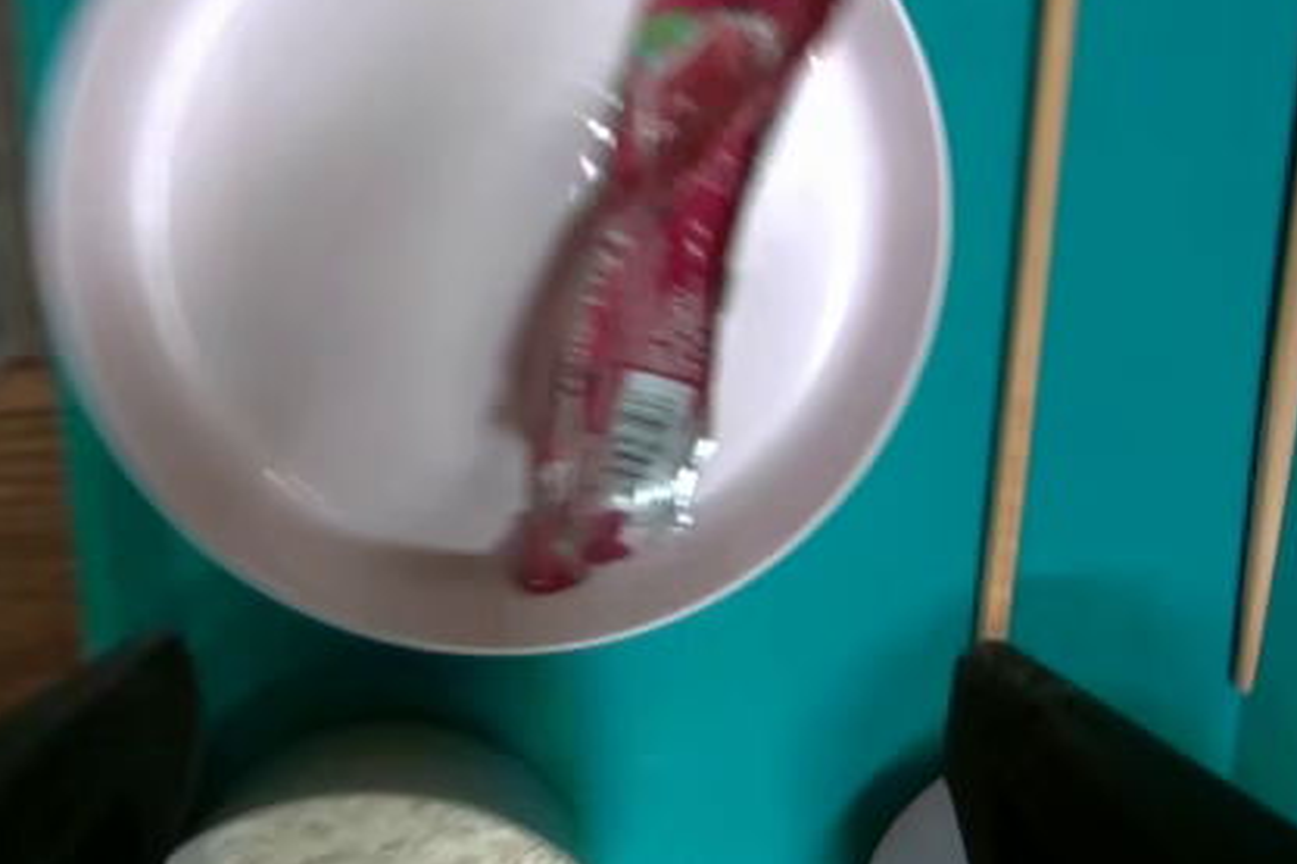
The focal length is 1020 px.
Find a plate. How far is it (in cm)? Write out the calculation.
Location: (294, 226)
Opposite edges: (35, 205), (949, 205)
Apparent span = 949 - 35 = 914 px
True span ≈ 18.5 cm
Depth = focal length * true span / apparent span = 1020 * 18.5 / 914 = 20.6 cm
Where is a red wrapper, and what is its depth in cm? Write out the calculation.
Location: (637, 269)
Opposite edges: (574, 253), (720, 295)
Apparent span = sqrt((720 - 574)^2 + (295 - 253)^2) = 152 px
True span ≈ 3.4 cm
Depth = focal length * true span / apparent span = 1020 * 3.4 / 152 = 22.8 cm
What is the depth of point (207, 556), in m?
0.241
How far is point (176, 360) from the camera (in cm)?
21.9
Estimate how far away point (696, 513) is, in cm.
23.9
